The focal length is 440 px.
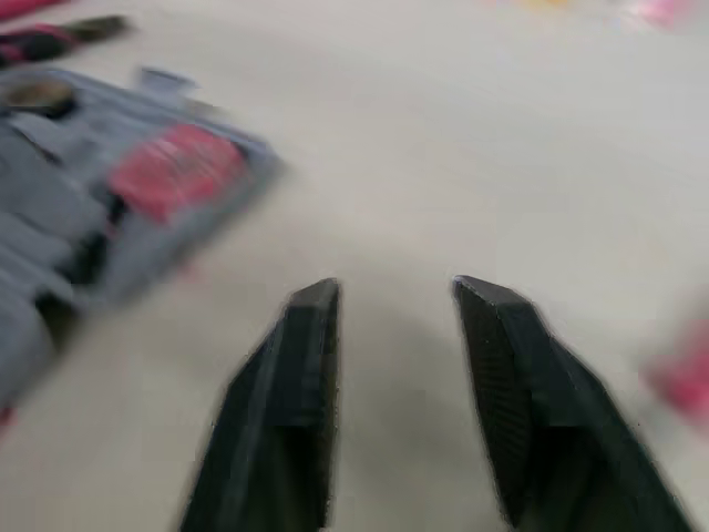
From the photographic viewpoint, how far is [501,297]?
79 millimetres

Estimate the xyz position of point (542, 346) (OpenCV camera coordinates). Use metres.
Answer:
(0.028, 0.012, 0.067)

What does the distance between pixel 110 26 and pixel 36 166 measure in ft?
0.693

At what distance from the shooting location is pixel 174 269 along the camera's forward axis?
7.37 inches

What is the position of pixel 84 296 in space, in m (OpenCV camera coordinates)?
(-0.098, 0.011, 0.157)

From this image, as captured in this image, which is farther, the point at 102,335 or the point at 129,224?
the point at 129,224

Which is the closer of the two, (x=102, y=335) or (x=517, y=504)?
(x=517, y=504)

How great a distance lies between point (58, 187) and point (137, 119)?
71 mm

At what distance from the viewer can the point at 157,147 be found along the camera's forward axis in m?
0.221

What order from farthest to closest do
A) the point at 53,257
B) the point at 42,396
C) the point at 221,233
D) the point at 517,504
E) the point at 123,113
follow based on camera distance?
the point at 123,113 → the point at 221,233 → the point at 53,257 → the point at 42,396 → the point at 517,504

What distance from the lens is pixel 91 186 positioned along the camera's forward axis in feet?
0.716

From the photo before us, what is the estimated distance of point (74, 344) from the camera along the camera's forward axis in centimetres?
15.9

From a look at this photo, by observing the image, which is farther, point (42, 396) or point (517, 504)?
point (42, 396)

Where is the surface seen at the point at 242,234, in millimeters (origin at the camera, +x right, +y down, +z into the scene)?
(-54, -15, 207)

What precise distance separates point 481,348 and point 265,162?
18.4 centimetres

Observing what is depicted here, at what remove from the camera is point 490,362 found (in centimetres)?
7.6

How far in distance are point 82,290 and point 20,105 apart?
0.180m

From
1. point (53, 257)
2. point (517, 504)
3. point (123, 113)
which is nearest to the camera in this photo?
point (517, 504)

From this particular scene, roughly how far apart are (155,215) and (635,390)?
0.675 ft

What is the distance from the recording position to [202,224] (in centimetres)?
20.3

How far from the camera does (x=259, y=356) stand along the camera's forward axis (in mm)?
69

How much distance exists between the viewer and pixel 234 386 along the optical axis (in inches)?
2.60

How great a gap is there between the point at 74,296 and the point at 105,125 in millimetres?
147
